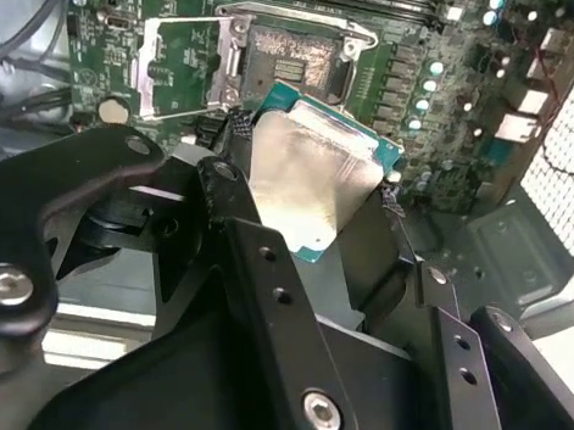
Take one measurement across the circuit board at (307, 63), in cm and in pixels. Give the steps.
Physical span ≈ 29.4 cm
Opposite edges: (72, 63), (525, 63)
Span in pixels = 525 − 72 = 453 px
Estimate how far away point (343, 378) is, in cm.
7.8
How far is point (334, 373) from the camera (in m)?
0.068
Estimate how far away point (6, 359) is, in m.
0.058
